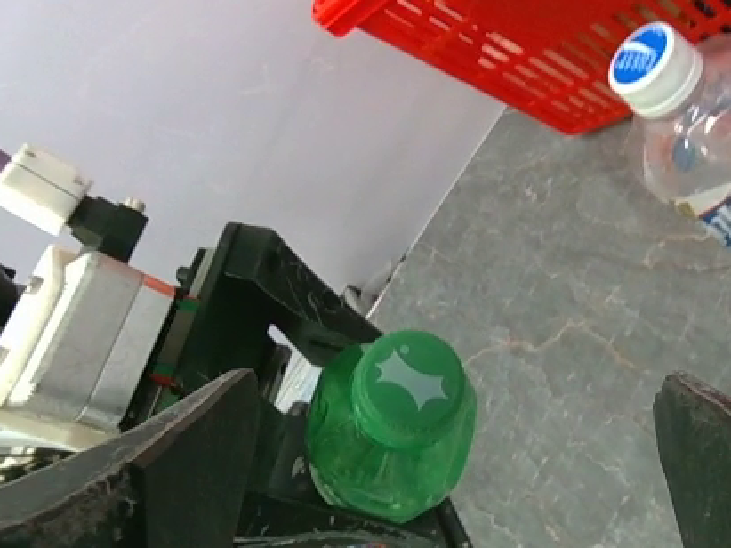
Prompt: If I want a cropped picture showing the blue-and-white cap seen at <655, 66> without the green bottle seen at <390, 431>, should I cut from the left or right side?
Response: left

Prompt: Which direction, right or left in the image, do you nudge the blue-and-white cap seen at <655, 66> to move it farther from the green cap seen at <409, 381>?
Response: right

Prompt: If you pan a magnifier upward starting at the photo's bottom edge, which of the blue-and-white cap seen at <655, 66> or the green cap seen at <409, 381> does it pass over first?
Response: the green cap

